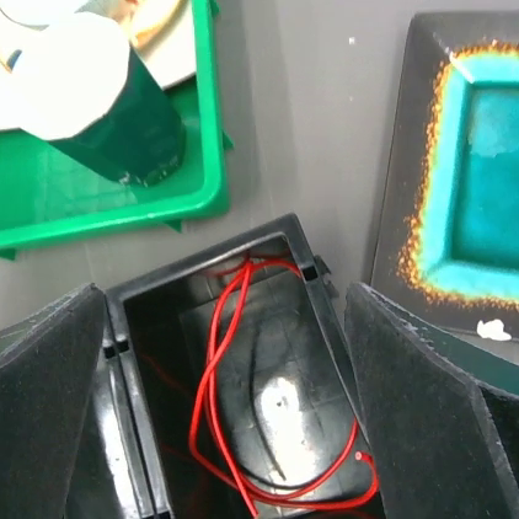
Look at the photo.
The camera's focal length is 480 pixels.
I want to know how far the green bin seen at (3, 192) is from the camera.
about 42.6 centimeters

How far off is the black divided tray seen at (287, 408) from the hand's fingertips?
about 18.9 centimeters

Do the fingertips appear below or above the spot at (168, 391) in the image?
above

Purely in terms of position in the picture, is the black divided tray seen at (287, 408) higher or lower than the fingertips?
lower

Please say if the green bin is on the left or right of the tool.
left

